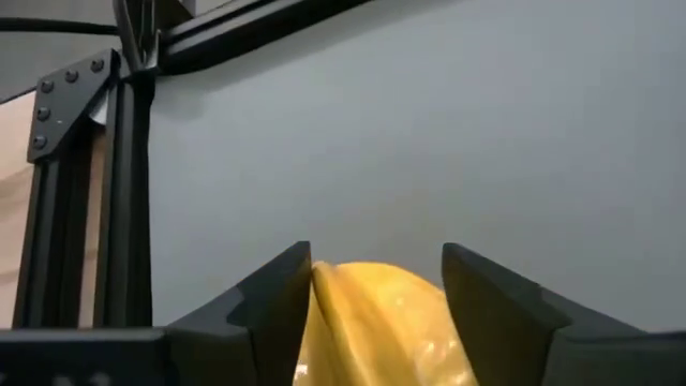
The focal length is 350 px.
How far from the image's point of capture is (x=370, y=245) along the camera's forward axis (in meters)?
0.150

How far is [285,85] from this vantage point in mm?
185

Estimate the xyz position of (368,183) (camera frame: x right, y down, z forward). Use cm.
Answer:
(1.0, -0.6, 15.8)

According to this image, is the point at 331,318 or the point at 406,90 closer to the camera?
the point at 331,318

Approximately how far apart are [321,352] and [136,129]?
6.71 inches

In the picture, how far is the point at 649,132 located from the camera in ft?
0.430

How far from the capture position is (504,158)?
0.144 m

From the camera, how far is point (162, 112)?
20.2 centimetres

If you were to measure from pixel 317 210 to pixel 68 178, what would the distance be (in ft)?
0.508

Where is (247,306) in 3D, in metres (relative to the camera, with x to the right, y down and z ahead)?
(-0.019, 0.021, 0.066)

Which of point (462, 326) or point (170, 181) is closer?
point (462, 326)

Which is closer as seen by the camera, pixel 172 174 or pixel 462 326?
pixel 462 326

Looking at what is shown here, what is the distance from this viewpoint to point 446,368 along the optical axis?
9.6 cm

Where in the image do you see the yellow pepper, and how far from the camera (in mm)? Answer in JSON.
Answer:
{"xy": [374, 321], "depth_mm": 99}

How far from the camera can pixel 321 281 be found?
10.1cm

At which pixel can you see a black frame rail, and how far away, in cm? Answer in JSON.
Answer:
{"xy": [128, 193], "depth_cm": 18.5}

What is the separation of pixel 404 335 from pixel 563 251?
7.3 centimetres

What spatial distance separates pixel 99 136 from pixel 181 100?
0.056 meters

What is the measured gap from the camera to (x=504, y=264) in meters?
0.134
